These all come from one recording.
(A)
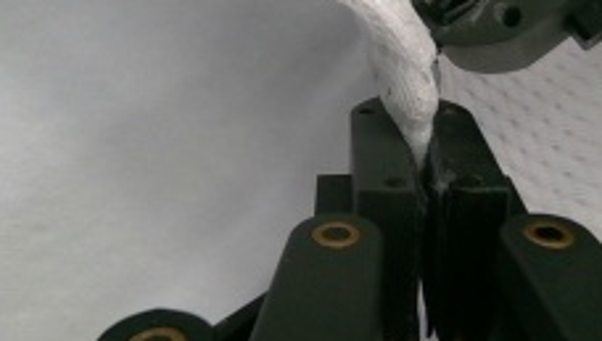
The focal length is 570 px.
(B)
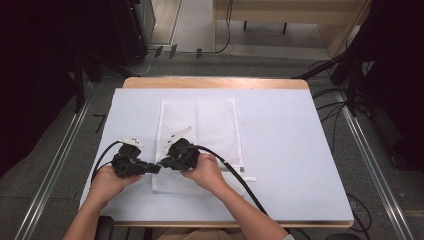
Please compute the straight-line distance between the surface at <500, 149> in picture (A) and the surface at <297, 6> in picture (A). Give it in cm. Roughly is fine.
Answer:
6
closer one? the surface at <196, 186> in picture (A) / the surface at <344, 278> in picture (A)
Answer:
surface at <344, 278> in picture (A)
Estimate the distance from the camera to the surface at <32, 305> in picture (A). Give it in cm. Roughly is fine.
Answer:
11
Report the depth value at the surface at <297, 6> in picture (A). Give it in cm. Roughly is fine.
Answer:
14
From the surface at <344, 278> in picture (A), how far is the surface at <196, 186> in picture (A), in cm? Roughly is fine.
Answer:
6
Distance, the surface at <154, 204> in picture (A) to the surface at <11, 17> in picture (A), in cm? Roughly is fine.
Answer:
5
